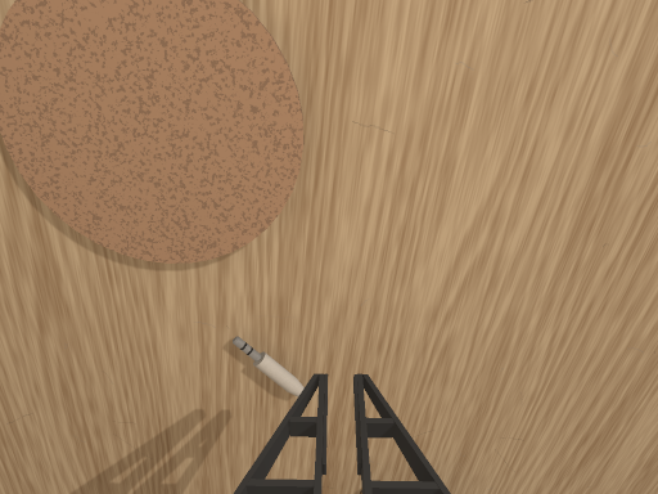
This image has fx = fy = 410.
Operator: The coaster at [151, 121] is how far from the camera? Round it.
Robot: Estimated at 13 cm.
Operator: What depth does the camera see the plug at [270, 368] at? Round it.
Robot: The depth is 17 cm.
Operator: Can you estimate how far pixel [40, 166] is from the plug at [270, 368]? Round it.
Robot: My estimate is 11 cm.
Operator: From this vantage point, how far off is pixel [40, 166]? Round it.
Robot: 13 cm or so.
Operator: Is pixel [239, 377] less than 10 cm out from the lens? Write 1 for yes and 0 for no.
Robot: 0
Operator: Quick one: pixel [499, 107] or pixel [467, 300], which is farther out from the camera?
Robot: Pixel [467, 300] is more distant.
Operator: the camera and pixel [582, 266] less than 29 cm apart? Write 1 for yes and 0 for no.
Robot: 1
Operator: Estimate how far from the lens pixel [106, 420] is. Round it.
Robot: Somewhere near 19 cm.
